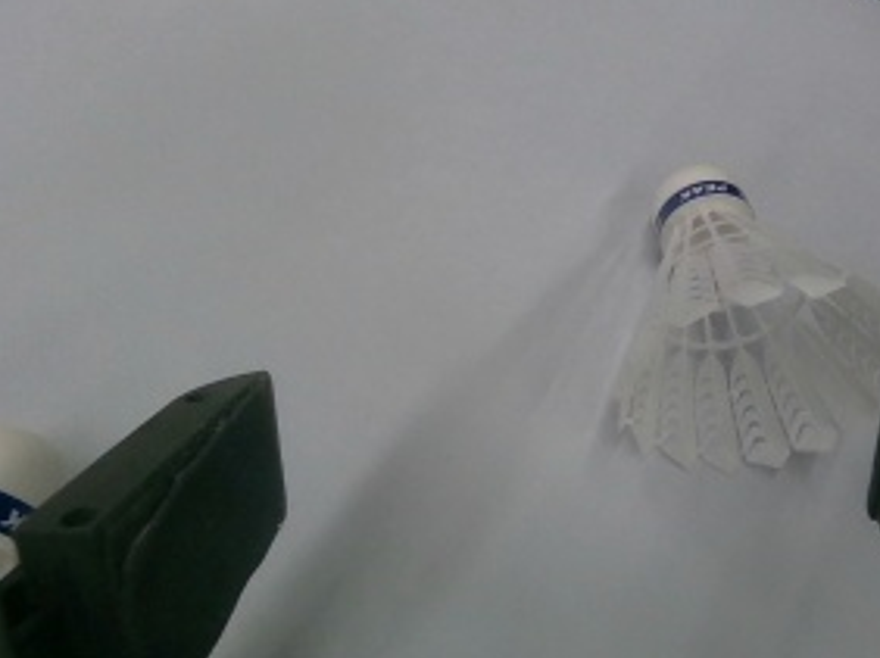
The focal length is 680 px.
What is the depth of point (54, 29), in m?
0.18
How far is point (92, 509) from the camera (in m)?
0.06
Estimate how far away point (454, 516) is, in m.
0.15
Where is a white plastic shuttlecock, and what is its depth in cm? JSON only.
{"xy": [772, 338], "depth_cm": 19.2}
